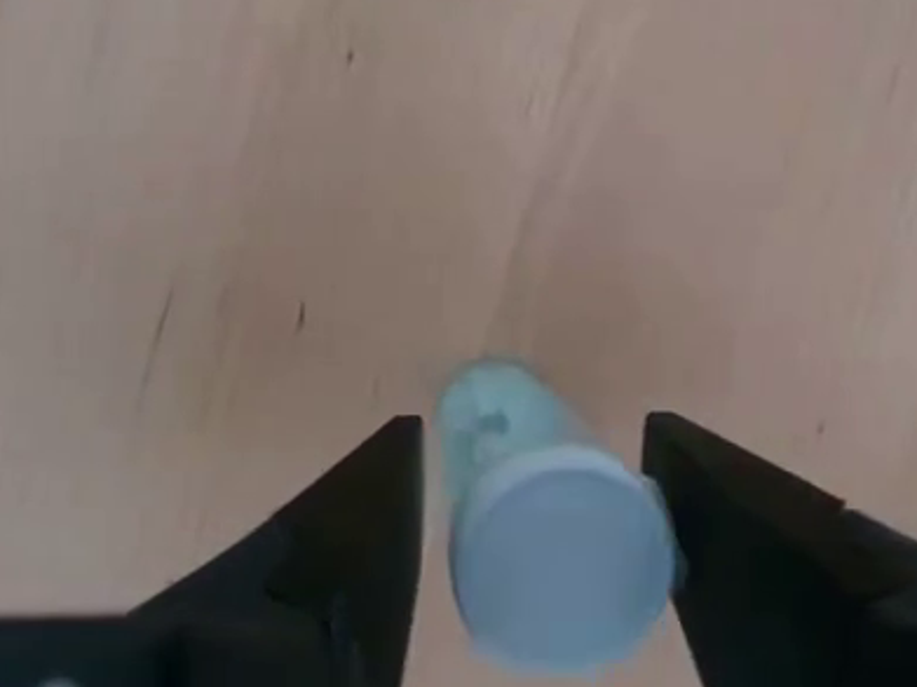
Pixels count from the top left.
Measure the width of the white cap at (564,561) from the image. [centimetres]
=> 2.4 cm or so.
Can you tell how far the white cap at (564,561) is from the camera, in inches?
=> Its depth is about 3.3 in.
